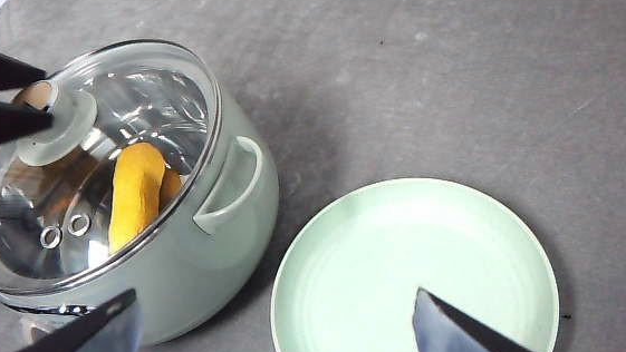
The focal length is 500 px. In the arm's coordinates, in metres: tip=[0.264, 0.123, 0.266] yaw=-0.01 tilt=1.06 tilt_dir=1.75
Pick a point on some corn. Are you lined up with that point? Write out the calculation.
Corn: at (134, 194)
Going straight down, the gripper lands: below the picture
Gap right in the picture ≈ -0.182 m
Gap up in the picture ≈ 0.207 m
Picture right, in the arm's axes = (cos(yaw), sin(yaw)) = (cos(-0.01), sin(-0.01)) = (1.000, -0.010)
Picture up, in the arm's axes = (-sin(yaw), cos(yaw)) = (0.010, 1.000)
Move = gap right × picture right + gap up × picture up = -0.182 × (1.000, -0.010) + 0.207 × (0.010, 1.000) = (-0.180, 0.209) m
Goal = tip + move = (0.264, 0.123) + (-0.180, 0.209) = (0.084, 0.332) m
Distance to move = √((-0.180)² + 0.209²) = 0.276 m
Lined up (within 0.02 m)? 0.276 ≥ 0.02, so no
